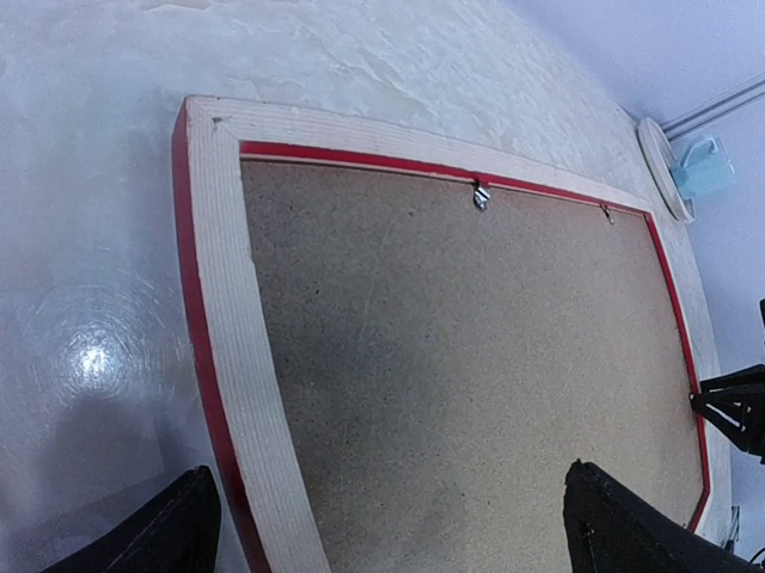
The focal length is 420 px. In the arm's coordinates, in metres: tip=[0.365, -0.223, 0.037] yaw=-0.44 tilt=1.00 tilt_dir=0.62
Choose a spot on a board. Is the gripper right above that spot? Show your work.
Board: at (454, 359)
Spot straight below the gripper: (337, 487)
Error right in the picture ~ 0.049 m
Error up in the picture ~ 0.044 m
Picture right, in the arm's axes = (cos(yaw), sin(yaw)) = (cos(-0.44), sin(-0.44)) = (0.905, -0.426)
Picture up, in the arm's axes = (-sin(yaw), cos(yaw)) = (0.426, 0.905)
Move = error right * picture right + error up * picture up = 0.049 * (0.905, -0.426) + 0.044 * (0.426, 0.905) = (0.063, 0.019) m
Target = tip + move = (0.365, -0.223) + (0.063, 0.019) = (0.428, -0.204) m
Length of the move = sqrt(0.063**2 + 0.019**2) = 0.066 m
Lined up (within 0.02 m)? 0.066 >= 0.02, so no
